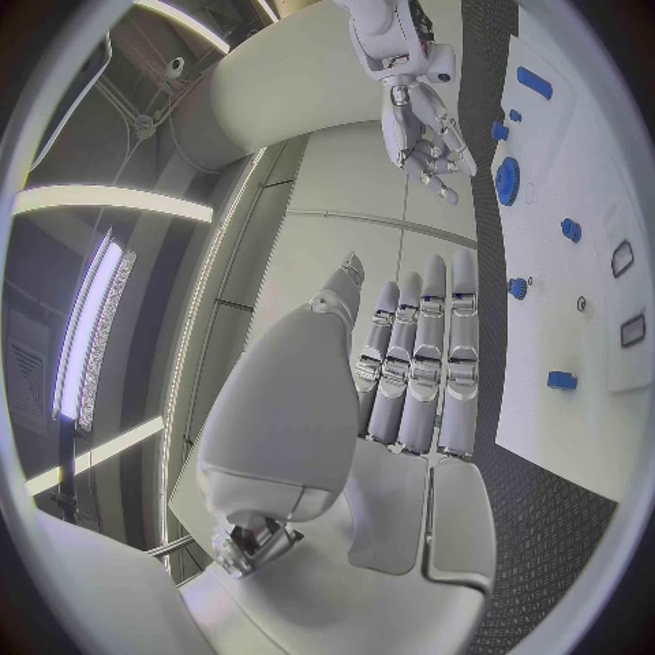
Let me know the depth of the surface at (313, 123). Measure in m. 1.154
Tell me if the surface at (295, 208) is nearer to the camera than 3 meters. Yes.
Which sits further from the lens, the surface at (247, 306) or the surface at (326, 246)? surface at (247, 306)
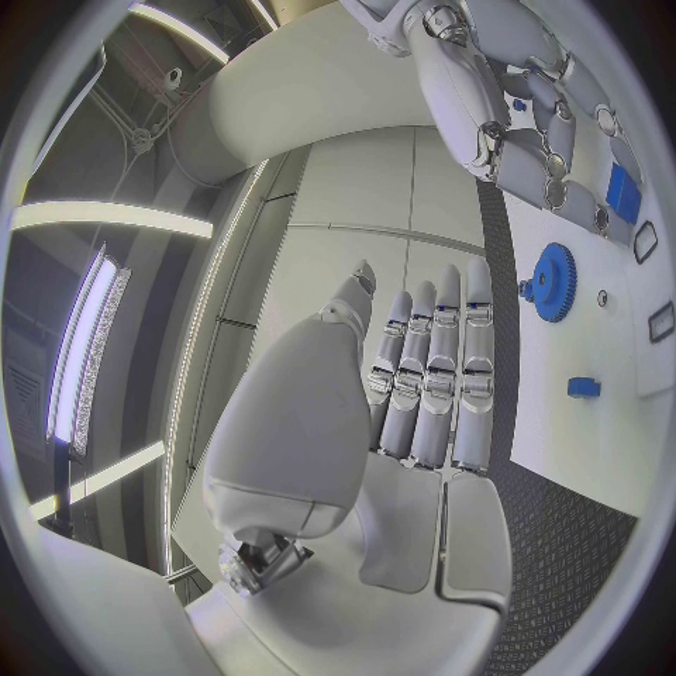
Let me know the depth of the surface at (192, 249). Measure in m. 1.426
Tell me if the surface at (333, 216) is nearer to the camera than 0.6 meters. No.
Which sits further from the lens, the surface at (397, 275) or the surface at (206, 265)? surface at (206, 265)
